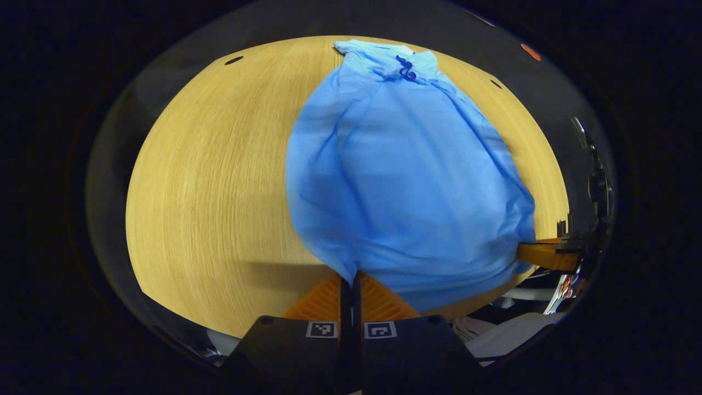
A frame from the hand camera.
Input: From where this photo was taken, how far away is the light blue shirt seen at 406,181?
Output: That's 166 mm.
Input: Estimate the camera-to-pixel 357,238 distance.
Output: Roughly 149 mm.
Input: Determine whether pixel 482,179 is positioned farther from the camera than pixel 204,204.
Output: Yes
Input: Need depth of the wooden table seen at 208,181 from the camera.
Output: I'd estimate 151 mm.
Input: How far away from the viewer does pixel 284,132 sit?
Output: Looks like 174 mm.
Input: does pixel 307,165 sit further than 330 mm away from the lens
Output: No
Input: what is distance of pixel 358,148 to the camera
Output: That's 170 mm.
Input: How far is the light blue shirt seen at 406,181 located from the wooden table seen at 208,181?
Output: It comes to 218 mm.
